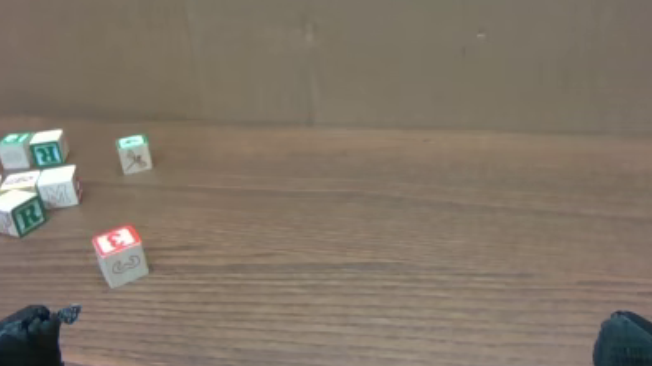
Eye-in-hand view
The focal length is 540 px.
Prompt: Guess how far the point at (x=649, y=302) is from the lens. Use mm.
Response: 357 millimetres

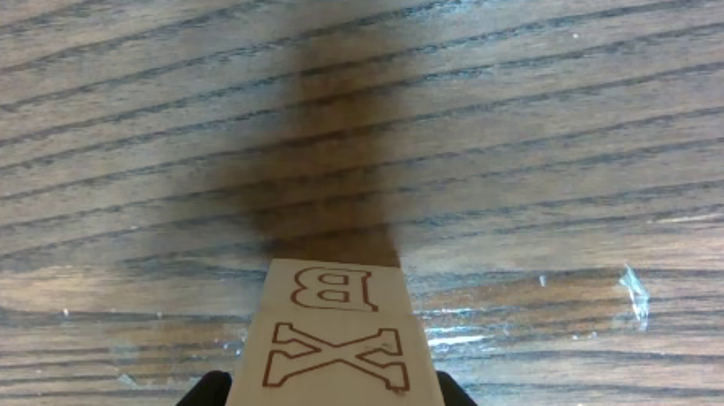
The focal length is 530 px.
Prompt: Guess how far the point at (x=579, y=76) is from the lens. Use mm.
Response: 113 millimetres

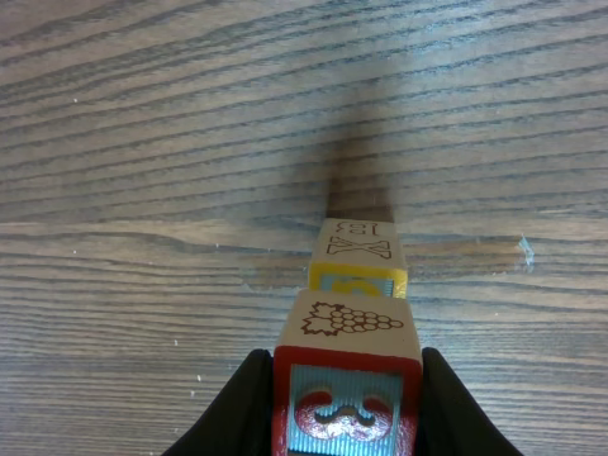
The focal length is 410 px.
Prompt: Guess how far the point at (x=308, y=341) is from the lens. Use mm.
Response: 81 millimetres

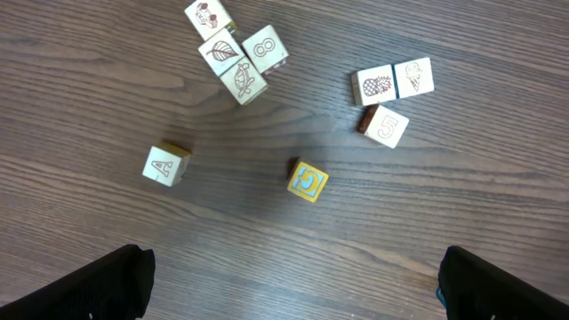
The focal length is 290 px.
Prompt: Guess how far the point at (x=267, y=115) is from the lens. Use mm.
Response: 286 millimetres

